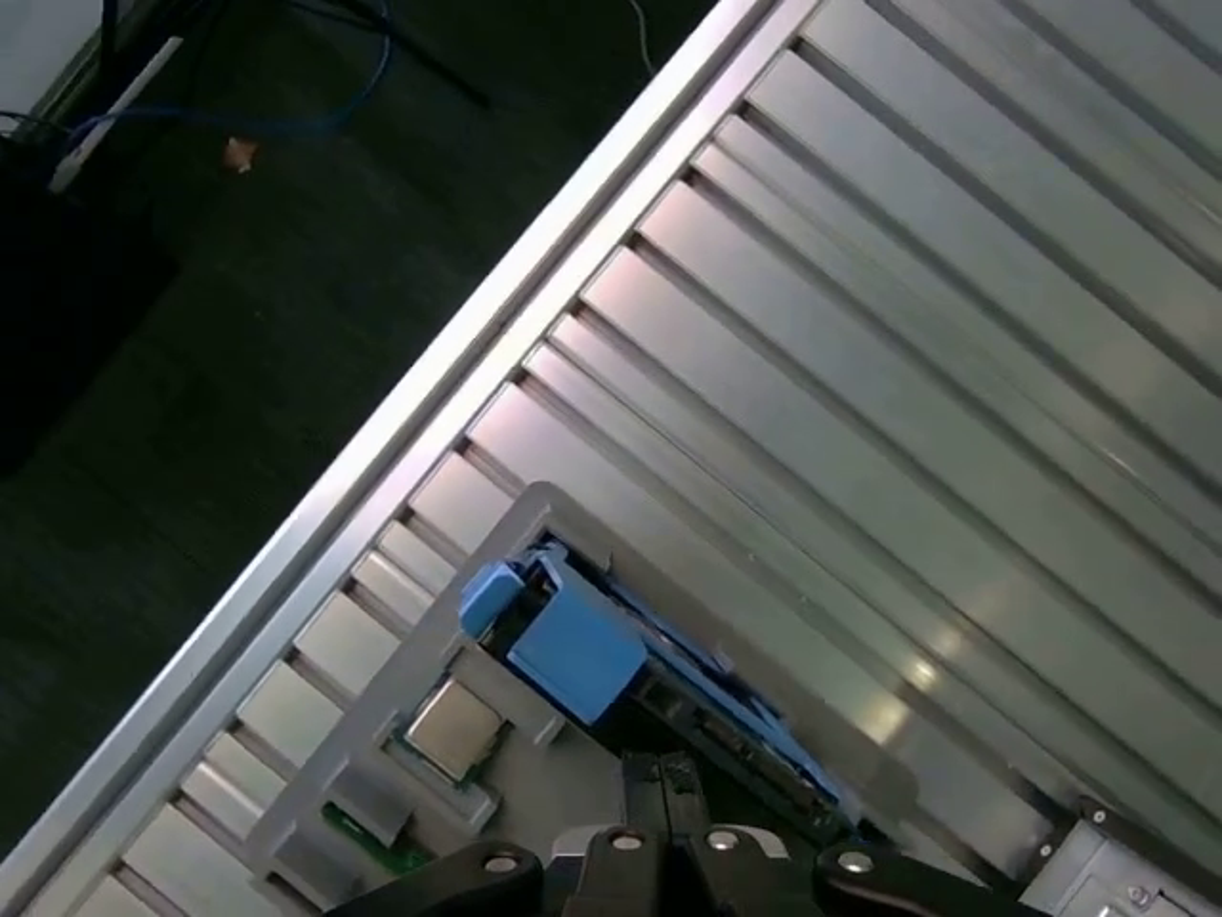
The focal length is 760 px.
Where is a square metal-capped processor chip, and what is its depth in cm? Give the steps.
Position in the image: (455, 726)
Endpoints: (423, 704), (485, 755)
Size in the image = √((485 − 423)² + (755 − 704)²) = 80 px
Real size ≈ 3.3 cm
Depth = focal length × real size ÷ size in the image = 760 × 3.3 ÷ 80 = 31.4 cm
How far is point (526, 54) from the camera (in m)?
1.16
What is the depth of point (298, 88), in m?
1.15
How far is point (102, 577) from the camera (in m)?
1.10
